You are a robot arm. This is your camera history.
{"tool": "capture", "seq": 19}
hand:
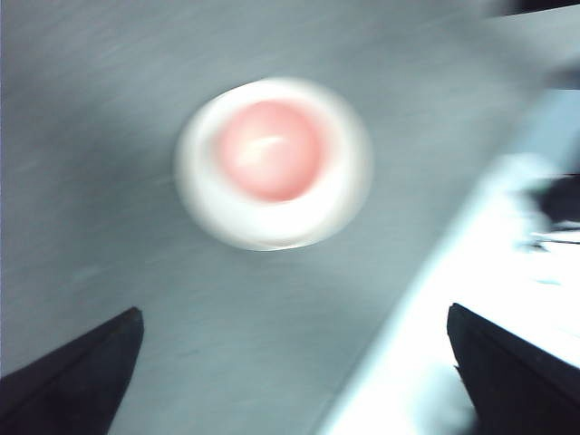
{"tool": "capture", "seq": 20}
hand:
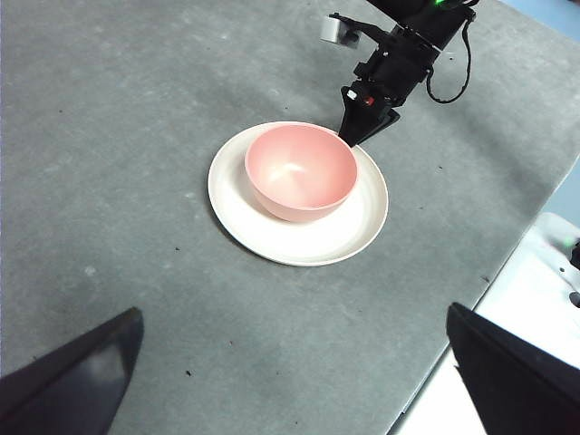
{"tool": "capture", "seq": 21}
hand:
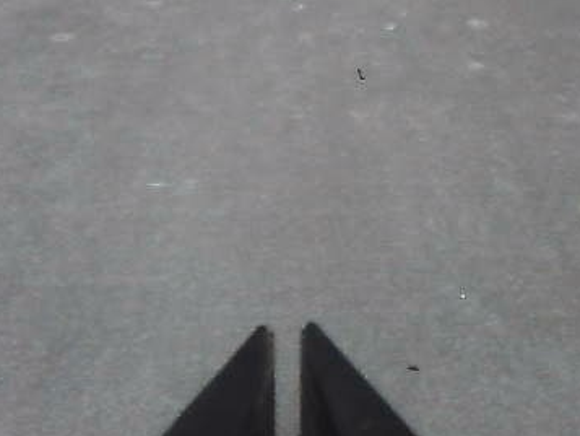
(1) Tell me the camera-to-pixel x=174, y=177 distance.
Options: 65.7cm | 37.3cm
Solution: 37.3cm
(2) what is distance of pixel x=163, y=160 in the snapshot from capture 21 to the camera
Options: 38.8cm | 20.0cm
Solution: 38.8cm
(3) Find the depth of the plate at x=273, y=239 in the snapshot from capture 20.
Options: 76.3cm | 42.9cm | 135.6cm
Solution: 42.9cm
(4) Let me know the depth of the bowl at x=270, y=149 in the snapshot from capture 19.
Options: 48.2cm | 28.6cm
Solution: 48.2cm
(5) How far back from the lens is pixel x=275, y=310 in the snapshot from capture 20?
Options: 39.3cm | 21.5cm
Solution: 39.3cm
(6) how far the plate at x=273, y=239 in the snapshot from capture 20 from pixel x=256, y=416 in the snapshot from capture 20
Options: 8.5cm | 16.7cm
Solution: 16.7cm
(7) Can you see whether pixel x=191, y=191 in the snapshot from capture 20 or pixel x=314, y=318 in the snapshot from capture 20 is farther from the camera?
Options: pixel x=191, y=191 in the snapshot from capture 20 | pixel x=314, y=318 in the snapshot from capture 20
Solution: pixel x=191, y=191 in the snapshot from capture 20
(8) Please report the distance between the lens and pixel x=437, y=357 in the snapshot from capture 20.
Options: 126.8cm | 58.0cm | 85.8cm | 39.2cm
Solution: 39.2cm
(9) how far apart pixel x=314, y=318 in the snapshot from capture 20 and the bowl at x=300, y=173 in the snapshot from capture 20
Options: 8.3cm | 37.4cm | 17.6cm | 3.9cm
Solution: 17.6cm
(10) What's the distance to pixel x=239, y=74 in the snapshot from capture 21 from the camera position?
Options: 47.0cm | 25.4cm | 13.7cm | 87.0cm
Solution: 47.0cm
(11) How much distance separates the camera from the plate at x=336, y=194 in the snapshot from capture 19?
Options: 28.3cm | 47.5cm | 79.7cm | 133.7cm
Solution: 47.5cm
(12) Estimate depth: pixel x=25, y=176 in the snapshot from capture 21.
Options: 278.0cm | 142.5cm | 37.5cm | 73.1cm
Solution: 37.5cm
